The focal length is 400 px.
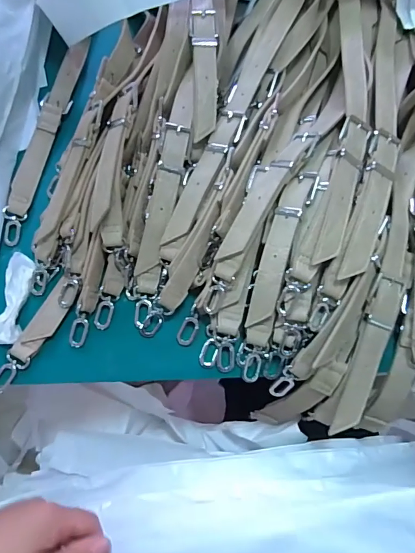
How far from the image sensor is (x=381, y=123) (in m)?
0.430

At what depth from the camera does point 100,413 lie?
501 mm

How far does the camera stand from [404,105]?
45.3 cm

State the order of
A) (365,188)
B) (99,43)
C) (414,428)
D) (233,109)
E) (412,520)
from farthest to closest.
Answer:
(414,428)
(99,43)
(233,109)
(365,188)
(412,520)

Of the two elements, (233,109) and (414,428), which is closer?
(233,109)

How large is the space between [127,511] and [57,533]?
8.0 centimetres

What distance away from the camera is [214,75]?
0.432 m

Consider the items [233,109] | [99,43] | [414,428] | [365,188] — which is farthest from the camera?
[414,428]

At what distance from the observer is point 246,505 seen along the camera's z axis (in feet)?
1.179

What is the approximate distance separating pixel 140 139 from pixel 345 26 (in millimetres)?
300

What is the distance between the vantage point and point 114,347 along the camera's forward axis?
0.411 m

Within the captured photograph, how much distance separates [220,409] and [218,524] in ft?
0.862

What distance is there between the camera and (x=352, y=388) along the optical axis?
39.6 cm

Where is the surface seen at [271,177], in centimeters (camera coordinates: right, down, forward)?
(6.3, -9.9, 40.2)

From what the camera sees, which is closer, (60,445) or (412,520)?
(412,520)

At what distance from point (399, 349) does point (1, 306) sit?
40.8cm

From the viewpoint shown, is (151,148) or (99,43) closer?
(151,148)

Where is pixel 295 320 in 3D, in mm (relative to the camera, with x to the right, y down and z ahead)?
(83, 41, 386)

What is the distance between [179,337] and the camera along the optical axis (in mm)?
408

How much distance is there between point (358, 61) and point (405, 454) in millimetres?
452

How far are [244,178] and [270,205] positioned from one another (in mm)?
48

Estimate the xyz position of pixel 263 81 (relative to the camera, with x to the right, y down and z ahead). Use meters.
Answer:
(0.063, -0.223, 0.457)

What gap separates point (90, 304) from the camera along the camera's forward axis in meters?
0.401
